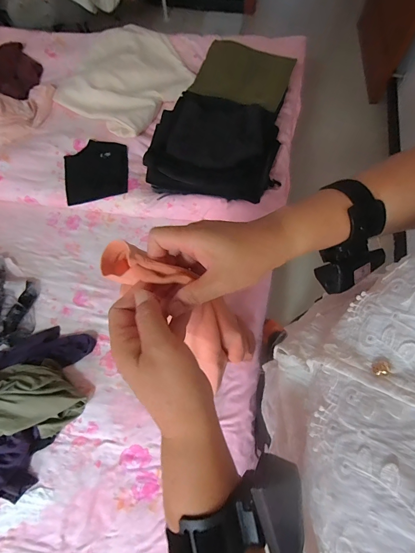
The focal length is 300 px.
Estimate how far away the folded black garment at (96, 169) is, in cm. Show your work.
Edge pixels: (92, 140), (92, 201)
True size ≈ 20.0 cm
Size in the image = 201 - 140 = 61 px
Depth = focal length * true size / size in the image = 300 * 20.0 / 61 = 98.4 cm
